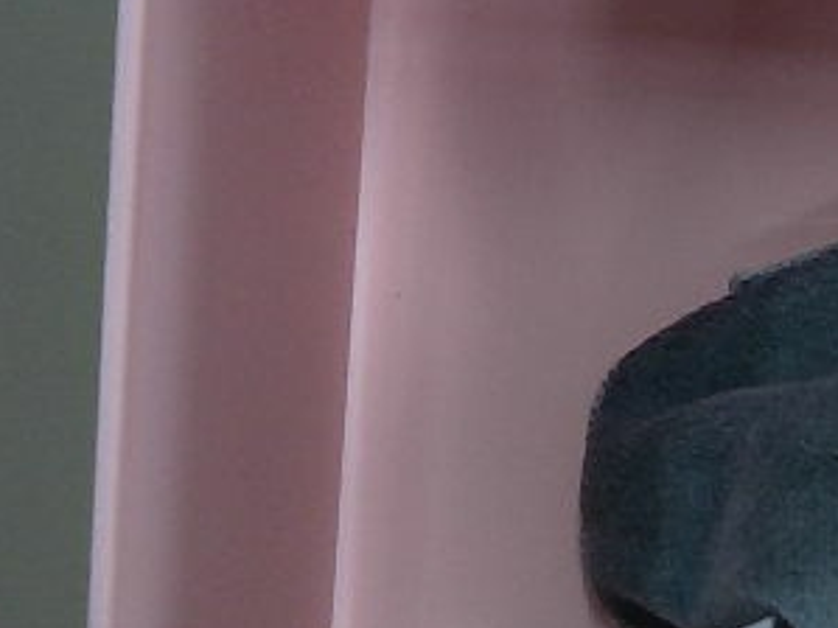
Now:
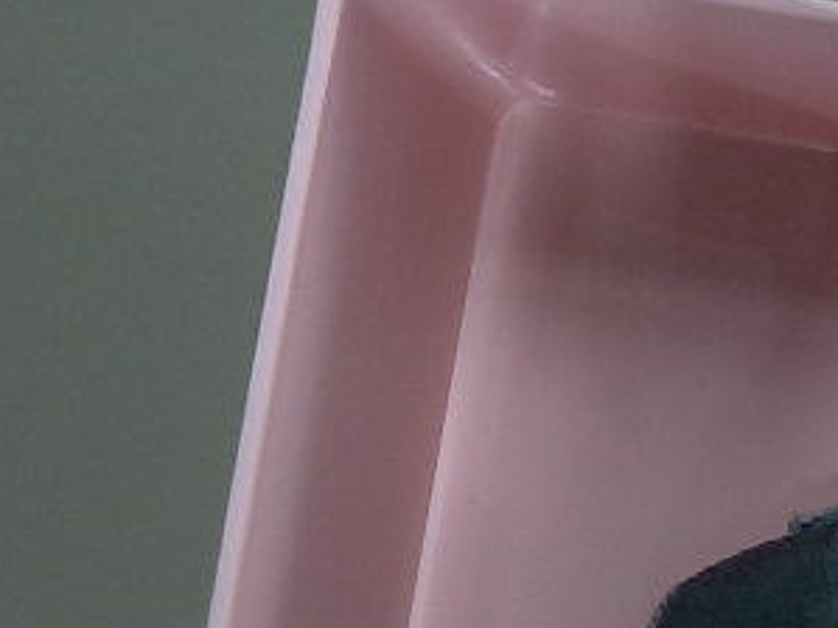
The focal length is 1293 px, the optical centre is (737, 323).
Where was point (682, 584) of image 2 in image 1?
[623, 358]
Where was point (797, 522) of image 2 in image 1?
[736, 281]
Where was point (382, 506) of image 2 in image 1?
[296, 292]
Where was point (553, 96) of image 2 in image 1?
out of view
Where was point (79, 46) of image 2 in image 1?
out of view
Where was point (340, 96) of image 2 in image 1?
out of view
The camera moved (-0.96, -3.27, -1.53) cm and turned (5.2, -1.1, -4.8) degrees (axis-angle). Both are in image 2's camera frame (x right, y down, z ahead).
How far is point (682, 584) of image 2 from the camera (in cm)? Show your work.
Same point in image 1: (623, 358)
Lens distortion: small
Corrected for the turn = (623, 358) rotated by (-5.2, 1.1, 4.8) degrees = (640, 467)
Parallax in y = 467 - 584 = -117 px
Pixels from centre = 467 - 323 = 144 px
Depth = (focal length * move down - pixels from centre * move ahead) / parallax = (1293 * (-3.27) - 144 * (-1.53)) / (-117) = (-4228.11 - (-220.32)) / (-117) = -4007.79 / (-117) = 34.3 cm
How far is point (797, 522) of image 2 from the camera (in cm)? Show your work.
Same point in image 1: (736, 281)
Lens distortion: small
Corrected for the turn = (736, 281) rotated by (-5.2, 1.1, 4.8) degrees = (759, 399)
Parallax in y = 399 - 522 = -123 px
Pixels from centre = 399 - 323 = 76 px
Depth = (focal length * move down - pixels from centre * move ahead) / parallax = (1293 * (-3.27) - 76 * (-1.53)) / (-123) = (-4228.11 - (-116.28)) / (-123) = -4111.83 / (-123) = 33.4 cm
